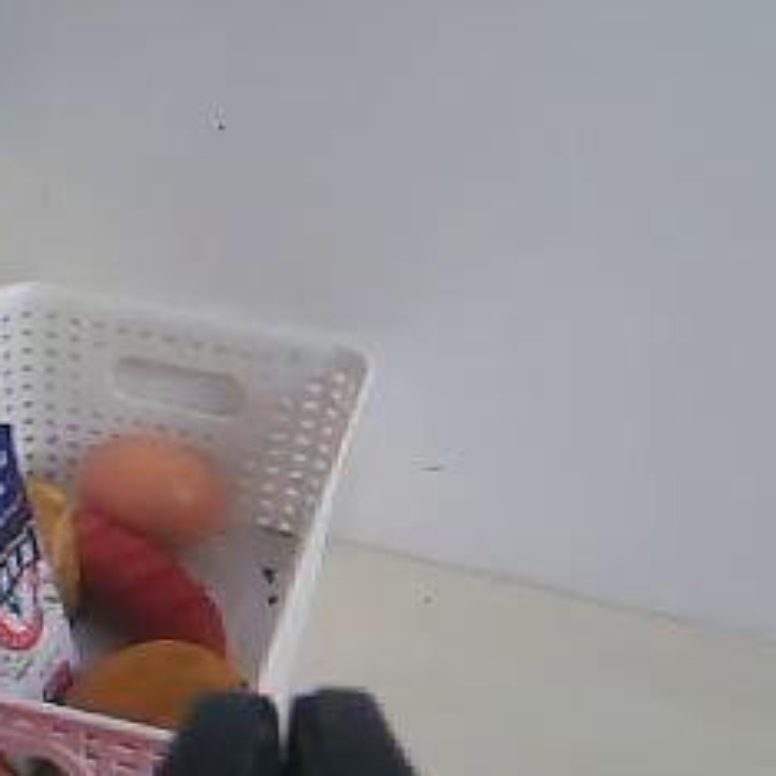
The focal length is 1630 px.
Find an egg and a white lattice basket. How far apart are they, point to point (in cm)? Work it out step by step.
Egg: pixel (150, 485), depth ~ 60.8 cm
White lattice basket: pixel (74, 369), depth ~ 62.9 cm
Gap in the image plane ~ 5.3 cm
Depth gap = 62.9 - 60.8 = 2.1 cm
Straight-line distance = sqrt(gap in the image plane**2 + depth gap**2) = sqrt(5.3**2 + 2.1**2) = 5.7 cm
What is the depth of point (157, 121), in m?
0.58
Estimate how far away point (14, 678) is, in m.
0.49
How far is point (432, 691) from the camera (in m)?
0.57
